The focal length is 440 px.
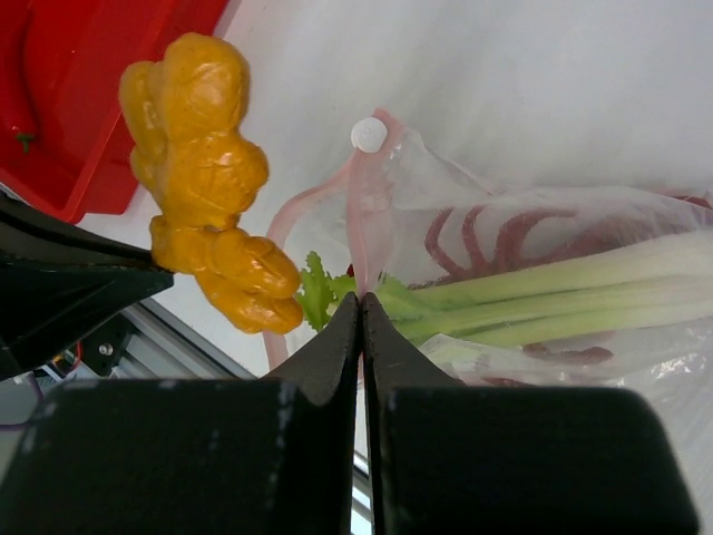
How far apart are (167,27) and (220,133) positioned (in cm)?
30.3

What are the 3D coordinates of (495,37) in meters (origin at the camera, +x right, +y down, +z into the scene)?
(0.128, -0.191, 0.387)

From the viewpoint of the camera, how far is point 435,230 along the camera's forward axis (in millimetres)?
382

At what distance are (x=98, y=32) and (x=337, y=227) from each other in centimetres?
38.7

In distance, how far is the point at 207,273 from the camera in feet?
0.679

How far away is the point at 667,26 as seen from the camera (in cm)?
34.9

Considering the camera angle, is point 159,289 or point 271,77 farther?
point 271,77

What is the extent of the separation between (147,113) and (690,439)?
43.9 cm

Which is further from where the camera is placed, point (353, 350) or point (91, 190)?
point (91, 190)

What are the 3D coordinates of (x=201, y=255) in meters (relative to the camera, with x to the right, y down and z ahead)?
(-0.072, 0.002, 0.203)

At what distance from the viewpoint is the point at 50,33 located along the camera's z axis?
539 mm

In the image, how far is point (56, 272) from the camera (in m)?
0.171

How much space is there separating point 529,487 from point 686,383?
1.373ft

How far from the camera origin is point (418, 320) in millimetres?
327

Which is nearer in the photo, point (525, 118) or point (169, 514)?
point (169, 514)

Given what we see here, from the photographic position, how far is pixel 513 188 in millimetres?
379

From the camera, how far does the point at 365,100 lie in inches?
16.41

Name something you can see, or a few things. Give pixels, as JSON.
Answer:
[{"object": "clear zip-top bag", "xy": [557, 212]}]
